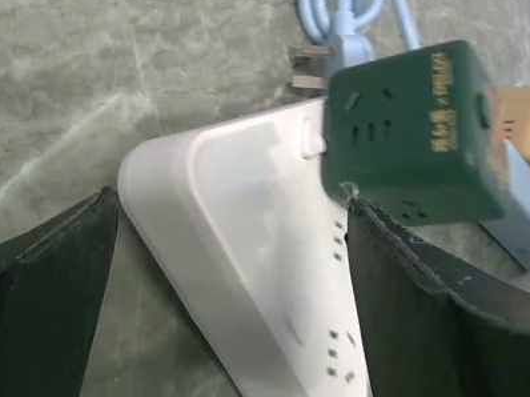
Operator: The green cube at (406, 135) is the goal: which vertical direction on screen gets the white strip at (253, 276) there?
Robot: up
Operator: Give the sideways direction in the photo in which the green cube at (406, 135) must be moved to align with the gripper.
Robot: left
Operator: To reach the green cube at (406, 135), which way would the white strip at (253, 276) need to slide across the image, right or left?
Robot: right
